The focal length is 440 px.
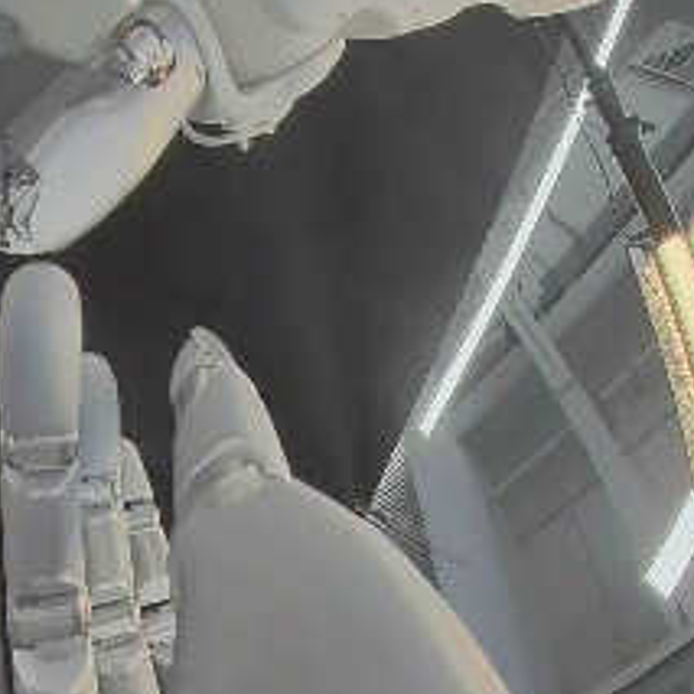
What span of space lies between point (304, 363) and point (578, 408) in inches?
70.19

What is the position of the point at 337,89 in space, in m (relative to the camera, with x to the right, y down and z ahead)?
(-0.006, -0.442, 0.916)

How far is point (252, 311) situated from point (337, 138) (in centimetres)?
35.3

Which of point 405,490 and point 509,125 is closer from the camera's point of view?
point 509,125

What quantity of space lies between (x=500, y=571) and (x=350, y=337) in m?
1.85

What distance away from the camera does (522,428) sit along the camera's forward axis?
9.831ft

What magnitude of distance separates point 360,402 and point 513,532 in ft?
6.95

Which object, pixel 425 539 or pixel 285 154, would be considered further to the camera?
pixel 425 539

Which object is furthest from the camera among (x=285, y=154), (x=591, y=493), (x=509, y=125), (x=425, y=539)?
(x=591, y=493)

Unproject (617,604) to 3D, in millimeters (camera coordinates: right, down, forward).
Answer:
(1572, 1015, 2066)

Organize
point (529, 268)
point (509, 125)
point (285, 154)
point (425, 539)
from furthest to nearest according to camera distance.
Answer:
point (529, 268), point (425, 539), point (509, 125), point (285, 154)

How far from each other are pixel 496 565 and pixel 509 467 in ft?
2.34

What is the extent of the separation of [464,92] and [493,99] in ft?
0.34

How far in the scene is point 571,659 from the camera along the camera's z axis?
2.11 m

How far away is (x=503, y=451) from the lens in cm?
304.6

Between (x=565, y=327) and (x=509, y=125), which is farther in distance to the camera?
(x=565, y=327)

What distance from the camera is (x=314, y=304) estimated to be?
3.325 ft

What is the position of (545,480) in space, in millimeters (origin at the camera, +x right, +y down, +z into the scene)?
(1331, 630, 2736)

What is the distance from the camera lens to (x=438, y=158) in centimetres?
107.5

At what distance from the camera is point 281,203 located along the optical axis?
92.4cm

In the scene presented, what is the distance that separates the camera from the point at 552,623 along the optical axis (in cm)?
228.5

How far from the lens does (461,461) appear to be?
2936 millimetres

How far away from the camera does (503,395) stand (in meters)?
3.21
